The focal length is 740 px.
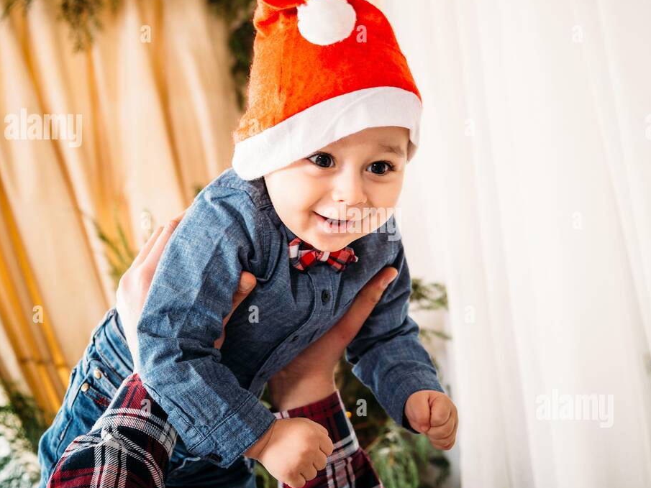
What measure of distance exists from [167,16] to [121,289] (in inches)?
46.4

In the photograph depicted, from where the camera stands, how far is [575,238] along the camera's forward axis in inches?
43.8

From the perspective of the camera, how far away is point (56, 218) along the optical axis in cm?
167

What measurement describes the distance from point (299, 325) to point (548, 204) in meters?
0.52

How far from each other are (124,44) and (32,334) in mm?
700

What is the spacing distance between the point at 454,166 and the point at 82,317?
874 millimetres

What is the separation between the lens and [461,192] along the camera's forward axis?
1368 mm

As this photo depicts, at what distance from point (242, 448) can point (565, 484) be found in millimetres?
636

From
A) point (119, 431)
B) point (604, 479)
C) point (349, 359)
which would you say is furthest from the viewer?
point (604, 479)

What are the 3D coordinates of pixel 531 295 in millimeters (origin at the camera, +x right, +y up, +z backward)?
(343, -85, -1223)

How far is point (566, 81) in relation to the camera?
112 cm

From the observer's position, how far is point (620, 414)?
1070 mm

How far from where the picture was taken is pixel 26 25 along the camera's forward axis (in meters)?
1.72

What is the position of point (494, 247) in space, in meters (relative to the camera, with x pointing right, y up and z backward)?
(0.30, -0.01, -1.32)

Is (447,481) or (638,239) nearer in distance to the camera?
(638,239)

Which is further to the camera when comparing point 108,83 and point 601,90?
point 108,83

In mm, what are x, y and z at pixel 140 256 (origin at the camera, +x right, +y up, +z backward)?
(-205, -15, -840)

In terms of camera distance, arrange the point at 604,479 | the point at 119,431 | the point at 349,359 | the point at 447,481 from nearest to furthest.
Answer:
the point at 119,431 → the point at 349,359 → the point at 604,479 → the point at 447,481

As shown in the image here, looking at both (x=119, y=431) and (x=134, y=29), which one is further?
(x=134, y=29)

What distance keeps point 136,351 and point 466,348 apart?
79cm

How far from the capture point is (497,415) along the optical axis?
4.43 ft

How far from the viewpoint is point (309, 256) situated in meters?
0.80

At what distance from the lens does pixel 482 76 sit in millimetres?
1281
